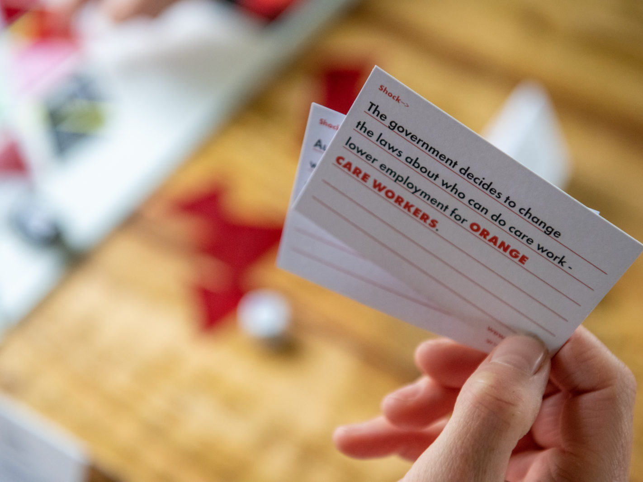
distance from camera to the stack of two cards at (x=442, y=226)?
24.2 cm

